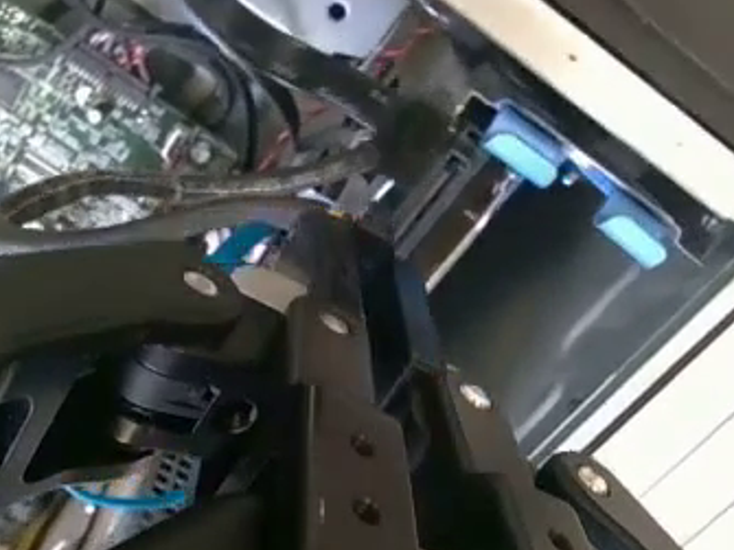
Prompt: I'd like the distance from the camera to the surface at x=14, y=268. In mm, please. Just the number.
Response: 94

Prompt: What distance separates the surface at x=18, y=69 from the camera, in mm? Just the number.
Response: 319

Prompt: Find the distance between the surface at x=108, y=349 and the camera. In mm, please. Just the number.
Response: 98

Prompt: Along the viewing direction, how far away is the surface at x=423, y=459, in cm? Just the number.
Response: 12

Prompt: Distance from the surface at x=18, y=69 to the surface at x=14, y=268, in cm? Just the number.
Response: 25

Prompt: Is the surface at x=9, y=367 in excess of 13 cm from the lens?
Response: No

